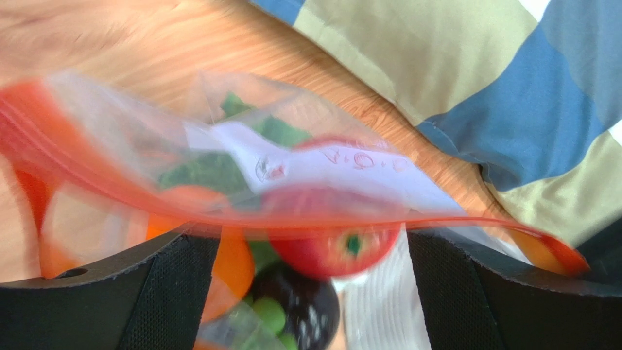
Query: Give me the range from the camera to the point at x=263, y=30.
Options: 339 millimetres | 34 millimetres | 158 millimetres | 73 millimetres
Result: 339 millimetres
Query: Guess how far the point at x=152, y=91 is from the lens.
Options: 276 millimetres | 485 millimetres
Result: 276 millimetres
Query: In the actual world, the point at x=413, y=276 is how far from the point at x=312, y=28?
Options: 521 millimetres | 2077 millimetres | 1040 millimetres | 261 millimetres
Result: 261 millimetres
Query: Determine whether the point at x=470, y=193 or the point at x=312, y=28 is closer to the camera.
Options: the point at x=470, y=193 | the point at x=312, y=28
Result: the point at x=312, y=28
Query: i need the depth for the point at x=142, y=262
Options: 151 millimetres | 483 millimetres | 85 millimetres | 270 millimetres
Result: 85 millimetres
Query: Is it the case that the point at x=413, y=276 is closer to the camera than the point at x=464, y=184?
Options: Yes | No
Result: Yes
